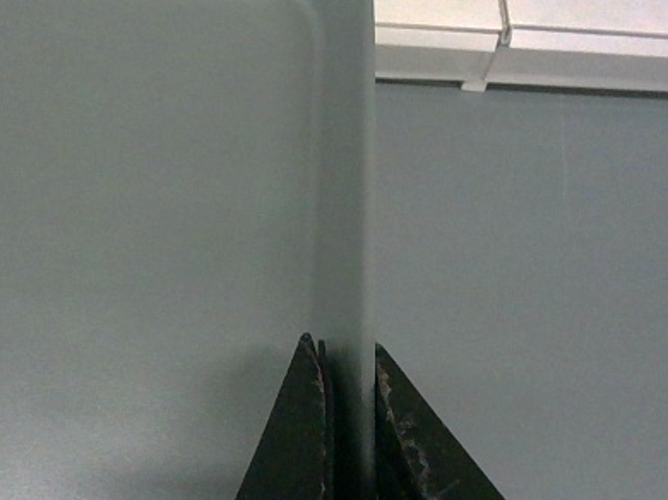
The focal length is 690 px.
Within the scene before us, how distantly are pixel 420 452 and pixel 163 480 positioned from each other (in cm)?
3.9

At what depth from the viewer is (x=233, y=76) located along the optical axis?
0.418ft

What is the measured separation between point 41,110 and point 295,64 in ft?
0.158

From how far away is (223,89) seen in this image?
0.413 ft

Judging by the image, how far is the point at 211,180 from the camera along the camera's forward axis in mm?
118

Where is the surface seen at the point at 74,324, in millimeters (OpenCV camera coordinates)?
(-41, 12, 108)

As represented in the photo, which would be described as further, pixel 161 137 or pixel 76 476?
pixel 161 137

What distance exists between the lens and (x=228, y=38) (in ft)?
0.430

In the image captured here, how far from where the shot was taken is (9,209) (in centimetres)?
11.6

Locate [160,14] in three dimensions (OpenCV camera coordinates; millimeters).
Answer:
(-34, -47, 132)

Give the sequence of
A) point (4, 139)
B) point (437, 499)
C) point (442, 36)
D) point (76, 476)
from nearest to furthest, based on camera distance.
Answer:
point (437, 499)
point (76, 476)
point (4, 139)
point (442, 36)

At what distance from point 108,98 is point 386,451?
0.081 meters

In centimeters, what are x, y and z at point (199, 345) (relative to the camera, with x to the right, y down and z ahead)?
(-2.1, 1.5, 10.7)

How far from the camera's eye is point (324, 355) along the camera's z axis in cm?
8.8

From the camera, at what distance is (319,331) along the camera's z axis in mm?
109

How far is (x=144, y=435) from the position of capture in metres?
0.099

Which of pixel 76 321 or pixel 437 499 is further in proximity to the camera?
pixel 76 321

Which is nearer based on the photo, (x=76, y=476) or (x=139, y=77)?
(x=76, y=476)

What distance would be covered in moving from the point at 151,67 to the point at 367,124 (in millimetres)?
42

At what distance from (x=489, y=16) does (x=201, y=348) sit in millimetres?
1046

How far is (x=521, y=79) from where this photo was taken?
1082 mm

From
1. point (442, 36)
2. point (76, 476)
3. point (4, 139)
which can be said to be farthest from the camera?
point (442, 36)

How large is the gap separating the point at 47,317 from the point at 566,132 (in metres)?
1.072
